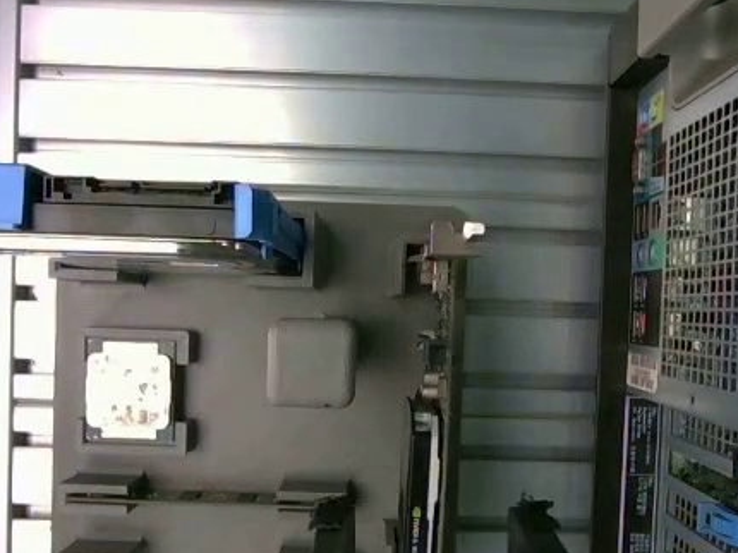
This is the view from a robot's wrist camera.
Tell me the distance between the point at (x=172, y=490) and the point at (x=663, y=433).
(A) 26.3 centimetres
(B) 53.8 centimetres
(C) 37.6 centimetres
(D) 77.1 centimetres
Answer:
A
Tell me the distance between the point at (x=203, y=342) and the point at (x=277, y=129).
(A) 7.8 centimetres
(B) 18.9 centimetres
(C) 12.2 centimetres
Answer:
C
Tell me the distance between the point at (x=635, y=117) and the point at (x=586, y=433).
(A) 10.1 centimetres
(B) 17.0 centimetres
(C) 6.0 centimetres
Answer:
B
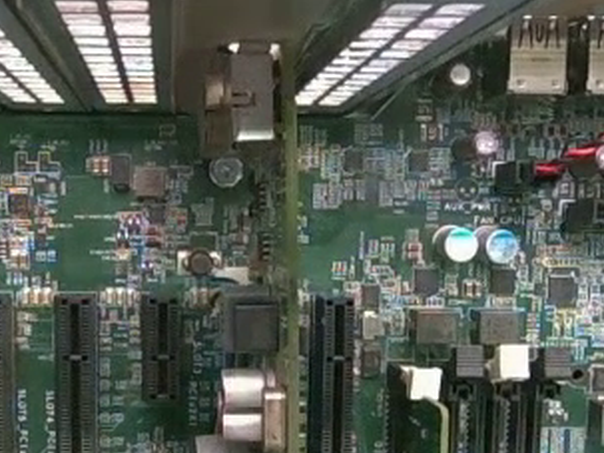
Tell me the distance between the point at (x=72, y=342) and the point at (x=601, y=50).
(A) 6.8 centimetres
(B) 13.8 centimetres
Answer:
B
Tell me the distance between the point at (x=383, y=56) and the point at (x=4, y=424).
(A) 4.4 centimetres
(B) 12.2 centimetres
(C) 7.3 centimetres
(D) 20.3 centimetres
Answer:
B
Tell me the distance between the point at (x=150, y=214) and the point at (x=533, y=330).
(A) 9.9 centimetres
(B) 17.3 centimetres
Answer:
A
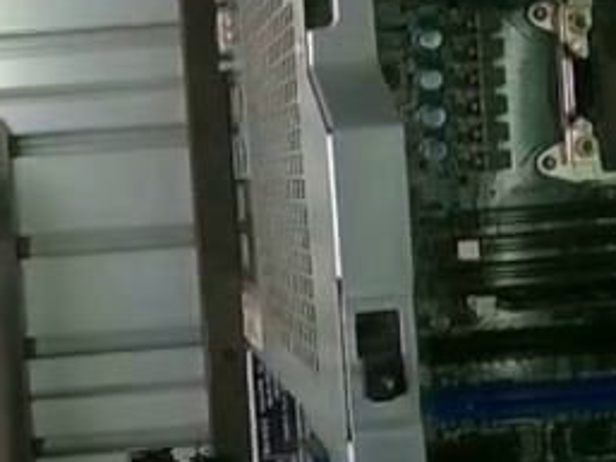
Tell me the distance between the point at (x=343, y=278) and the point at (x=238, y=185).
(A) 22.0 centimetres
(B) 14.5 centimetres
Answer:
B
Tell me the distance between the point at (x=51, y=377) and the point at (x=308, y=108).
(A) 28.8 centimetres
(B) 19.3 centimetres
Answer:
B
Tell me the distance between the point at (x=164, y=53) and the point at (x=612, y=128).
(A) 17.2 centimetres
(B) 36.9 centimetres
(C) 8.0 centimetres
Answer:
A
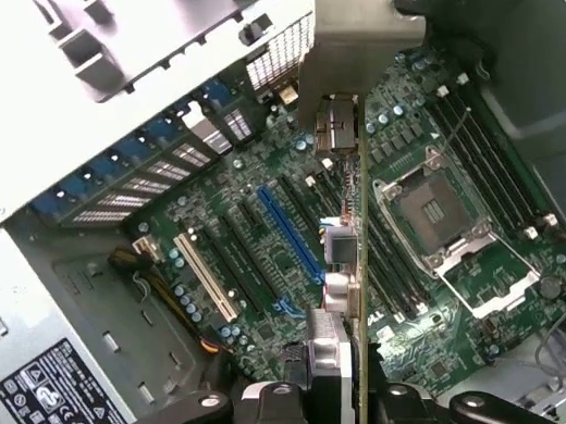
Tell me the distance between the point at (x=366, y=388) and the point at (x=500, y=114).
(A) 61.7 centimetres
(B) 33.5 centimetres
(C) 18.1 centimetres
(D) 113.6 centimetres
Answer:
B
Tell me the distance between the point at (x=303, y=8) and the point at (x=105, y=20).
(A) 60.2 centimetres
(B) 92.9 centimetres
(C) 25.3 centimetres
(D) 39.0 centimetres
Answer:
C
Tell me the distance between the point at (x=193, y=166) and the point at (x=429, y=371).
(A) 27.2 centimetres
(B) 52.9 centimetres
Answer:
A
